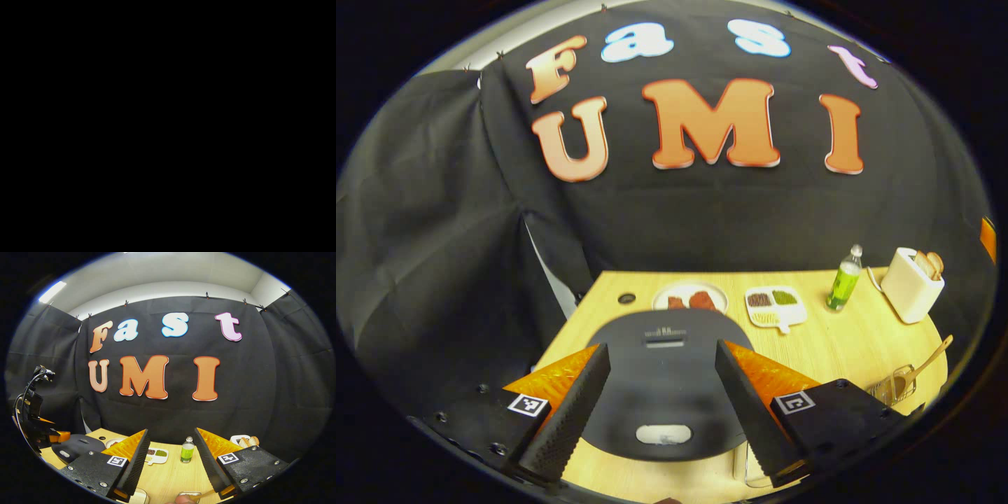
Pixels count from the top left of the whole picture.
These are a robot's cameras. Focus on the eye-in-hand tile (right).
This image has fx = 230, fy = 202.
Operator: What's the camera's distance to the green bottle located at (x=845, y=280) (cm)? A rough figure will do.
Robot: 43 cm
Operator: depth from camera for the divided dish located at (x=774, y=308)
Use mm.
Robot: 538 mm
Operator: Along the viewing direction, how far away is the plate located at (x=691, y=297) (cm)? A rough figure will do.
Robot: 63 cm
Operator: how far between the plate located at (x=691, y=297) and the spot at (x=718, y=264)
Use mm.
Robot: 201 mm
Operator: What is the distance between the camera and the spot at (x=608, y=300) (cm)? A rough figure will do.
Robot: 66 cm
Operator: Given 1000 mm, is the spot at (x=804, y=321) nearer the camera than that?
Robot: Yes
